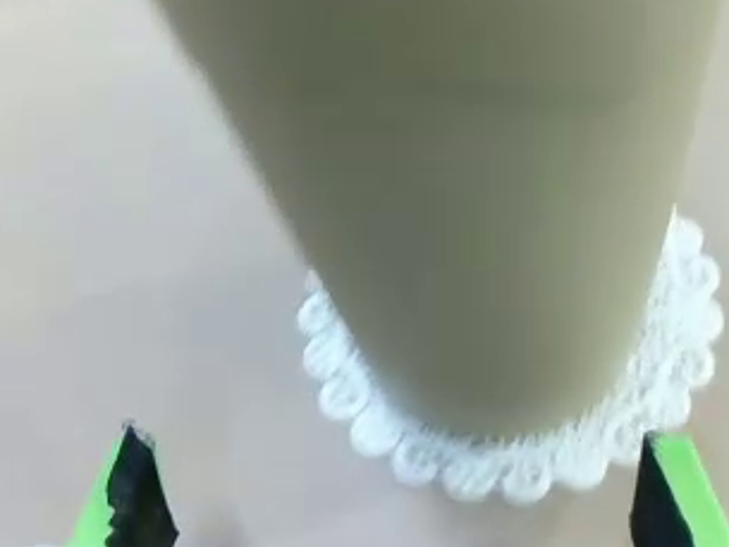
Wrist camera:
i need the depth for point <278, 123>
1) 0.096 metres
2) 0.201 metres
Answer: 1
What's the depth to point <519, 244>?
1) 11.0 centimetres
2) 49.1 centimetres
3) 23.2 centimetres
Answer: 1
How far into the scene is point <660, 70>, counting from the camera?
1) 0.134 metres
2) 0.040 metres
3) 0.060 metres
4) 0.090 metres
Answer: 4
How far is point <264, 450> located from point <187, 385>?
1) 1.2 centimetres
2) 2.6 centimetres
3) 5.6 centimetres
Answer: 2
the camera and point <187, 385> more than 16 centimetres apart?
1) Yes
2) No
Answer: 1
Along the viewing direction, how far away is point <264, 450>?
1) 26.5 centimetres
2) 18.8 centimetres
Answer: 2
